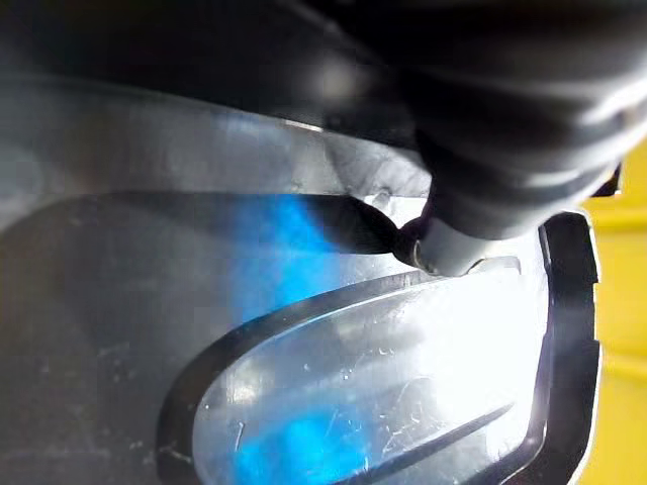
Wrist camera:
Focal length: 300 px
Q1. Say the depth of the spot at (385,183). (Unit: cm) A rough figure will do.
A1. 12 centimetres from the camera.

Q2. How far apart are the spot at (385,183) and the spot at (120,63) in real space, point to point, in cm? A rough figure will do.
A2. About 9 centimetres apart.

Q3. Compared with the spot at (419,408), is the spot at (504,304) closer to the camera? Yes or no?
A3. No.

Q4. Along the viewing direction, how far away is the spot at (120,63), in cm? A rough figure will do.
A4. Estimated at 8 centimetres.

